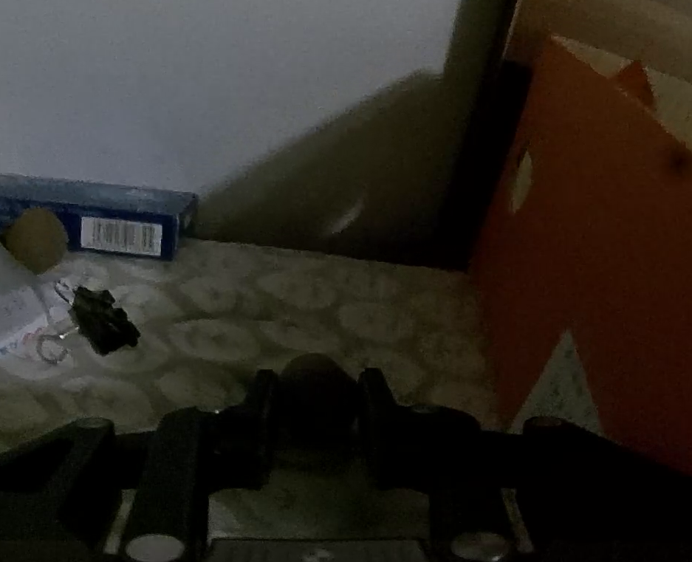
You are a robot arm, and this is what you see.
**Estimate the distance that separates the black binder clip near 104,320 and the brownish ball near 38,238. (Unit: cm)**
4.2 cm

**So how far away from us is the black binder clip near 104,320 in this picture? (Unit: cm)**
14.9 cm

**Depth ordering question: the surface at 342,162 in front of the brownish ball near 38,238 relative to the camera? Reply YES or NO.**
NO

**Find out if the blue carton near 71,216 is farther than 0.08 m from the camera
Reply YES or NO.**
YES

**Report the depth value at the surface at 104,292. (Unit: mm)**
160 mm

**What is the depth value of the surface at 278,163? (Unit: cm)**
22.3 cm

